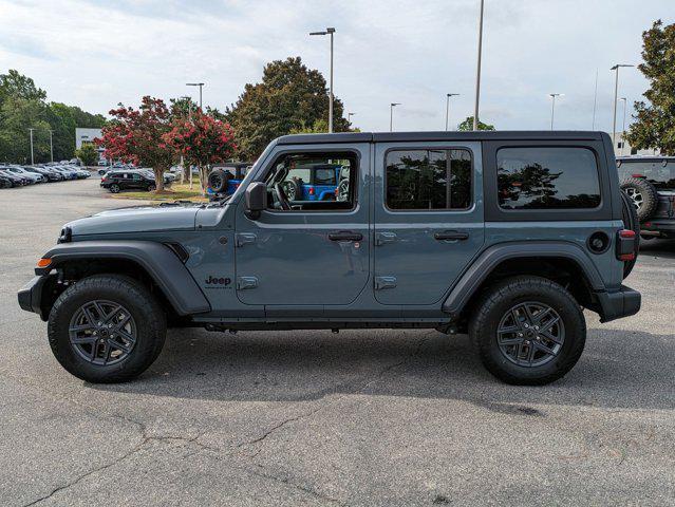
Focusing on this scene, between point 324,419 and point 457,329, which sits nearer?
point 324,419

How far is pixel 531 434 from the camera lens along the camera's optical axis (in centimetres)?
371

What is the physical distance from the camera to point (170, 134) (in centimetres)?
3044

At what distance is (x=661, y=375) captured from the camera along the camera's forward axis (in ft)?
15.8

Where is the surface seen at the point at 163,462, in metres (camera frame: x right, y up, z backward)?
(-0.99, -1.18, -3.33)

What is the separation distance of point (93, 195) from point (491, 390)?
1367 inches

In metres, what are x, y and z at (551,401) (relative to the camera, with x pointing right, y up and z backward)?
(1.56, -1.08, -4.25)

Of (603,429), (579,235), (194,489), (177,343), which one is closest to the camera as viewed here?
(194,489)

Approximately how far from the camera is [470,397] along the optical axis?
4.31 meters

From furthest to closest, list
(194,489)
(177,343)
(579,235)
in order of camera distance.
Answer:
(177,343) → (579,235) → (194,489)

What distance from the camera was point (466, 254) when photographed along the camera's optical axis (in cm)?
447

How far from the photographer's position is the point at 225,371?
489 cm

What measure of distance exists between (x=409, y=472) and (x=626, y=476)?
1179mm

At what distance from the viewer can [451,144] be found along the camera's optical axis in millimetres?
4512

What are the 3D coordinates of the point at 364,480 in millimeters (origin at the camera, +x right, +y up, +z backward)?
(147, -1214, -3143)

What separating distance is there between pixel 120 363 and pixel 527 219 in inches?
130

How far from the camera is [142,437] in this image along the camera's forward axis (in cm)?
363

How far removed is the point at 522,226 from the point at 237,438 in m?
2.58

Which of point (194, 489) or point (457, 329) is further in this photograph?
point (457, 329)

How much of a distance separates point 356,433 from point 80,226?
267 cm

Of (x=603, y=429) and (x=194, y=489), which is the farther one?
(x=603, y=429)

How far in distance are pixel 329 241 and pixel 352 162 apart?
660mm

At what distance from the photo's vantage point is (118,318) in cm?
454
